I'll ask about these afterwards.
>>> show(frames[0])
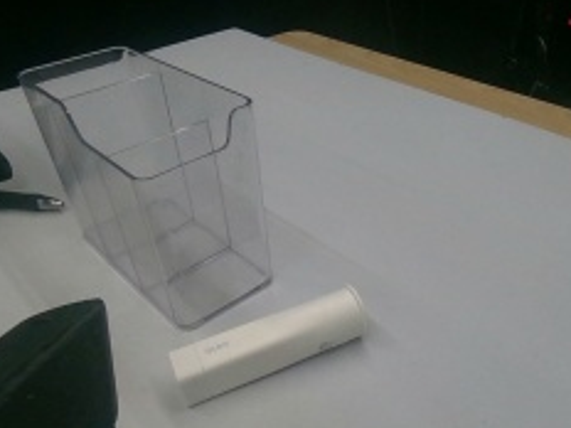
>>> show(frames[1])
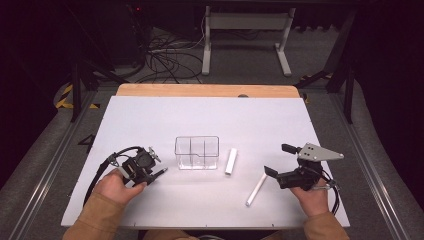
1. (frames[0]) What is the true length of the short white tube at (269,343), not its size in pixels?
Approx. 9cm.
